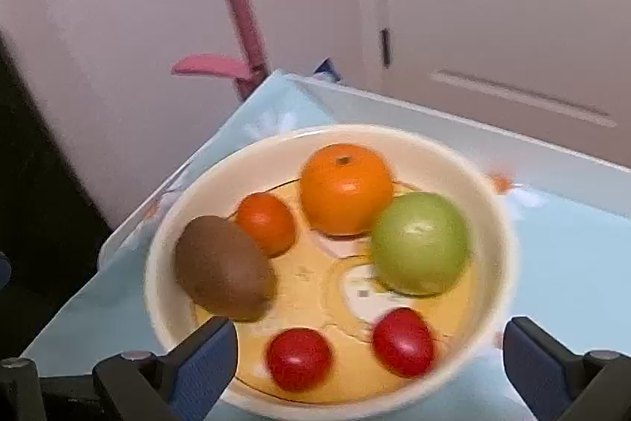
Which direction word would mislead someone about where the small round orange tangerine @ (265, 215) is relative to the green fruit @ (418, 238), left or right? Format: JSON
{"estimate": "right"}

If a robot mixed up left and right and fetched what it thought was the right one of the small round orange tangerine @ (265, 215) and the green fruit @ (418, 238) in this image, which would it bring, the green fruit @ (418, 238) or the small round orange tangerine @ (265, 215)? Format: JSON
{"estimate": "the small round orange tangerine"}

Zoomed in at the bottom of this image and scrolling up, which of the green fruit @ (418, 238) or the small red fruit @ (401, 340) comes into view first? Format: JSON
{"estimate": "the small red fruit"}

